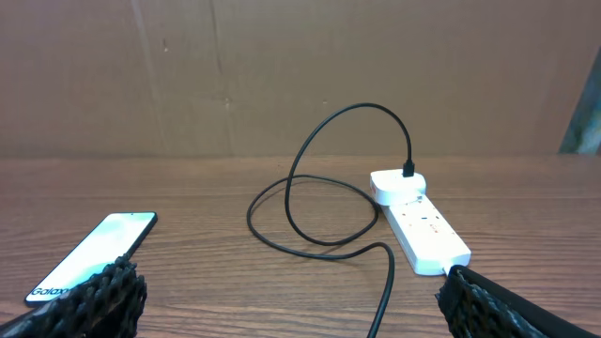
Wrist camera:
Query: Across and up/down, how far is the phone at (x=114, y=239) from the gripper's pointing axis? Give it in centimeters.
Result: It's 23.9 centimeters to the left and 17.6 centimeters down in the gripper's frame.
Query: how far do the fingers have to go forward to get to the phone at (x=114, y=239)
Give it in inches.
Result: About 9.6 inches along the axis.
